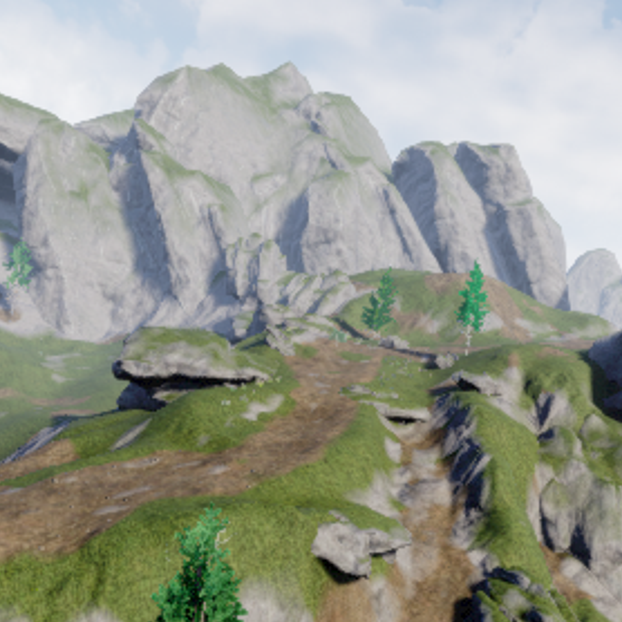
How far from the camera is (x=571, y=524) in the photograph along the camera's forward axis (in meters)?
53.2

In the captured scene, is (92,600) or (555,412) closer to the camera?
(92,600)

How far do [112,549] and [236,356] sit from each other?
3266 centimetres

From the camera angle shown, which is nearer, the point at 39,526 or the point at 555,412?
the point at 39,526

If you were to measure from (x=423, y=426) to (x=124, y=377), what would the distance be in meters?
26.6

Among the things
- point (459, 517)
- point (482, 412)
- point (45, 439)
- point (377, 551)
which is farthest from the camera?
point (45, 439)

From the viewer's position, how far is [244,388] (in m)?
60.1

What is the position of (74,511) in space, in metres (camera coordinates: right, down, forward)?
(-12.60, 11.26, 40.93)

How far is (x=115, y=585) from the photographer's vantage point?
35.2 meters

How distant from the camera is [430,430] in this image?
199 feet

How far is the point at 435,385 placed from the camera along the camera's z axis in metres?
70.4

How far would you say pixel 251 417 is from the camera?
183ft

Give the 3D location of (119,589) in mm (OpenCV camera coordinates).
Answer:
(-8917, 13536, 35007)

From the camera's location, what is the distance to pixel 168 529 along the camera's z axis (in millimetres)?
37386

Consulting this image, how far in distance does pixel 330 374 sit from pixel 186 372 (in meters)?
13.2

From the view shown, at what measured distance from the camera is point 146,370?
65.0 m

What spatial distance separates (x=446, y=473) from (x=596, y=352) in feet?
99.2

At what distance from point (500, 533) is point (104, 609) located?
23.6 metres

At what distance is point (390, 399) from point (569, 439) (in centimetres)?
1597

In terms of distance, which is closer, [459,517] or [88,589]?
[88,589]

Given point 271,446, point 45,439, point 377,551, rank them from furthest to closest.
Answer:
point 45,439 > point 271,446 > point 377,551

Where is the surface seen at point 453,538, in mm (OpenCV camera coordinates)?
(9303, 14949, 44518)

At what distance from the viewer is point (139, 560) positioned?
3604cm
